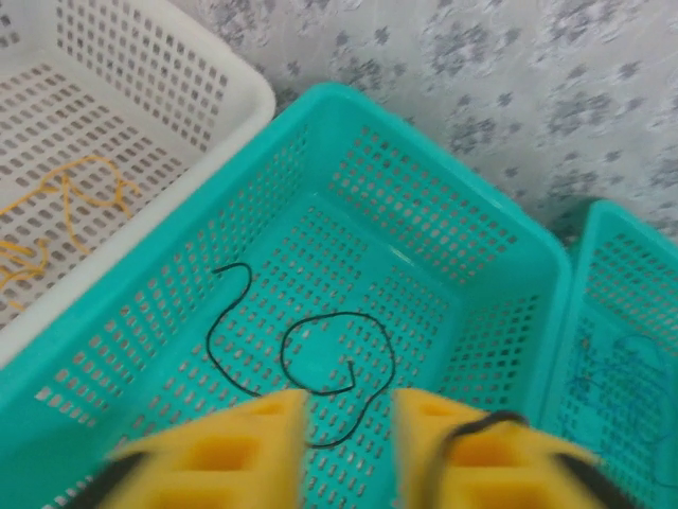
> which way should the gripper go, right or left, to give the white basket @ <249, 95> more room?
Right
> Horizontally, is the gripper on the left of the slotted teal basket @ <424, 148>? Return a boolean.
True
